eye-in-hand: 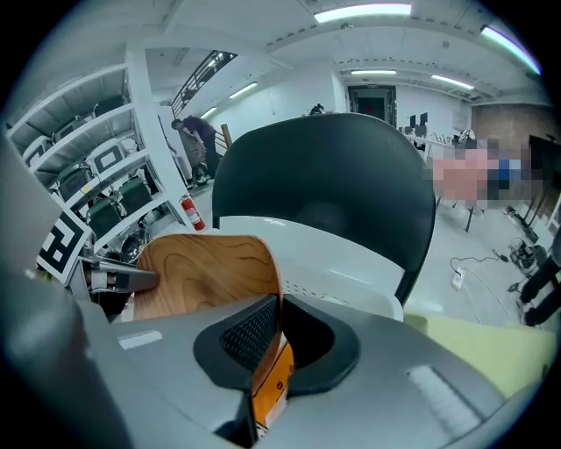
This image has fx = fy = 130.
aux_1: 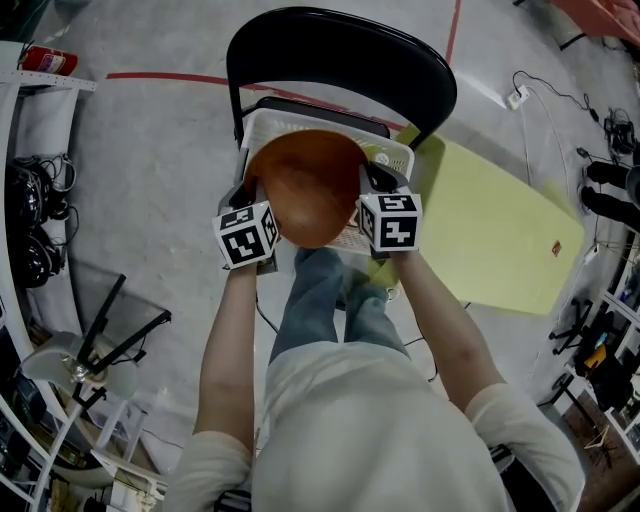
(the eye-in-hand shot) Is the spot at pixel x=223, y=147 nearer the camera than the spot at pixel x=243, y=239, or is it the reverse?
Between the spot at pixel x=223, y=147 and the spot at pixel x=243, y=239, the lens is nearest to the spot at pixel x=243, y=239.
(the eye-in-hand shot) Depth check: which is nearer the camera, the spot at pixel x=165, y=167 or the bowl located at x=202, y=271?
Checking the spot at pixel x=165, y=167 against the bowl located at x=202, y=271, the one with less depth is the bowl located at x=202, y=271.
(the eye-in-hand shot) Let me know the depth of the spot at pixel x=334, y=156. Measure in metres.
Looking through the camera, the spot at pixel x=334, y=156 is about 0.16 m away.
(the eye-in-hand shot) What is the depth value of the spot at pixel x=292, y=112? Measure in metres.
The spot at pixel x=292, y=112 has a depth from the camera of 3.06 m.
